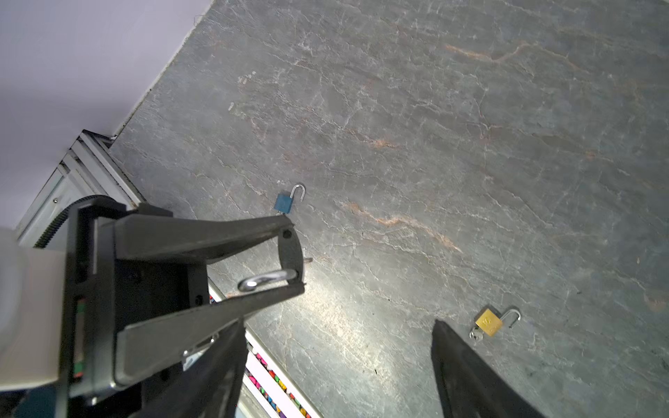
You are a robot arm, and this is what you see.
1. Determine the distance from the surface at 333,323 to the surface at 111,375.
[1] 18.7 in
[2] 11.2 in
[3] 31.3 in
2
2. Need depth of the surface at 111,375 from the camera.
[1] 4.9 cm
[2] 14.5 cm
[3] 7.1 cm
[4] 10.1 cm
4
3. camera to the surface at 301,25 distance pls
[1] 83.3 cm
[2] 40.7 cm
2
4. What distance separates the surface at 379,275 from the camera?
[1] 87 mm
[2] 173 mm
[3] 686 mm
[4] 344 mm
4
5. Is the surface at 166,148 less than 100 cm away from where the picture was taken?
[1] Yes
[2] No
1
